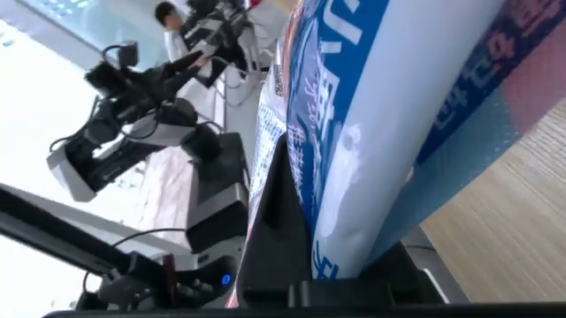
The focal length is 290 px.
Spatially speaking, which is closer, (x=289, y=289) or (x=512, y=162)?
(x=289, y=289)

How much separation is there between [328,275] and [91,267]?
17.96 inches

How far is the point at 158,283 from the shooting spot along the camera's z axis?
0.443m

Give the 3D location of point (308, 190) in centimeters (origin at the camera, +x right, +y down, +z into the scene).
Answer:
(0.6, 0.9, 7.6)

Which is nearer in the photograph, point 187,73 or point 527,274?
point 527,274

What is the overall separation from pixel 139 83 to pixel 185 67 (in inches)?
4.07

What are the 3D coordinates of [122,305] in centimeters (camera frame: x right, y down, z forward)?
(-24.8, 22.8, 43.8)

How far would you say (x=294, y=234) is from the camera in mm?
75

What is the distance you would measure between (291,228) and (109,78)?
651 mm

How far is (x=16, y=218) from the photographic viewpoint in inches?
12.85

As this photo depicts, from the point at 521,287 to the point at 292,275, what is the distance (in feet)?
1.194

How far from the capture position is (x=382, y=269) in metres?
0.068

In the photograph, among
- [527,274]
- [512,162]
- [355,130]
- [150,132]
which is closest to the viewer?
[355,130]

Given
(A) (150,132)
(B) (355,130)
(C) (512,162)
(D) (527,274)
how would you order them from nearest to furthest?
(B) (355,130) → (D) (527,274) → (C) (512,162) → (A) (150,132)

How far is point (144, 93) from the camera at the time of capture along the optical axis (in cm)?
61.3

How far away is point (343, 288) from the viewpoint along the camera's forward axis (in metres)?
0.063

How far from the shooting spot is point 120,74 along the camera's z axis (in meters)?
0.595

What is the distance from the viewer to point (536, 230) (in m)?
0.321

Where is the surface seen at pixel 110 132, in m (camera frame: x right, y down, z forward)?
(-0.391, -0.057, 0.643)

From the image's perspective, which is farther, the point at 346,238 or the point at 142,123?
the point at 142,123

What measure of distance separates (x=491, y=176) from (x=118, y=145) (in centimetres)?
73.1

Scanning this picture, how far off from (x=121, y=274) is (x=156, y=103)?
1.182 ft

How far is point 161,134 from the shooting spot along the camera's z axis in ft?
2.117
